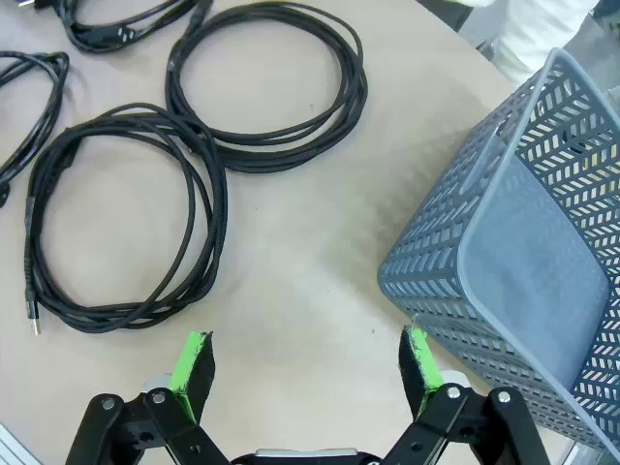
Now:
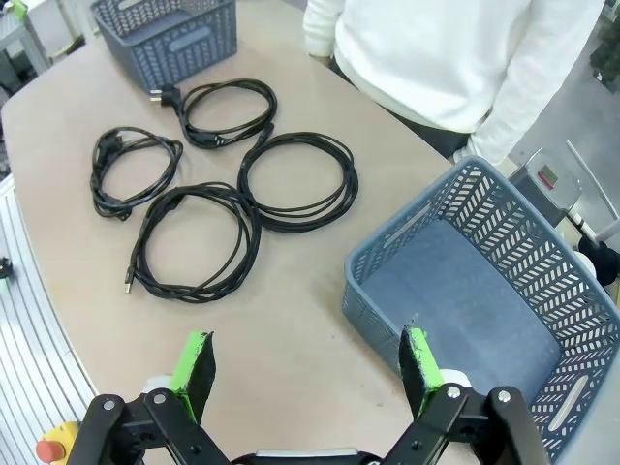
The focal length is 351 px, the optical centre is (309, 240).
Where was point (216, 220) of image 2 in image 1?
[143, 169]
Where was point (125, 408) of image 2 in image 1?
on the gripper
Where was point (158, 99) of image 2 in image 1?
[30, 2]
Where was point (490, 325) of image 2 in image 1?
[549, 268]
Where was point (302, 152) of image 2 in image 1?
[266, 32]
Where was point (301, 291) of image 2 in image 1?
[312, 267]
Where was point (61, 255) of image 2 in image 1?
out of view
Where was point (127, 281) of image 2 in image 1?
[30, 315]
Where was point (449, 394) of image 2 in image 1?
on the gripper
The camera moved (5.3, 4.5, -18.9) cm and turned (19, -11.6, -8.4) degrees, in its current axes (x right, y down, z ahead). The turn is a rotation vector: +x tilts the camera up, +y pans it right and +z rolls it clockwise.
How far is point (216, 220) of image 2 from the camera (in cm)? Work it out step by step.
Same point in image 1: (143, 169)
Lens distortion: too large to triangulate
Estimated depth ≈ 45.9 cm
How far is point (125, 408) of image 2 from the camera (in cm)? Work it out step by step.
Same point in image 1: it moves with the camera, so can't triangulate
Estimated depth ≈ 8.3 cm
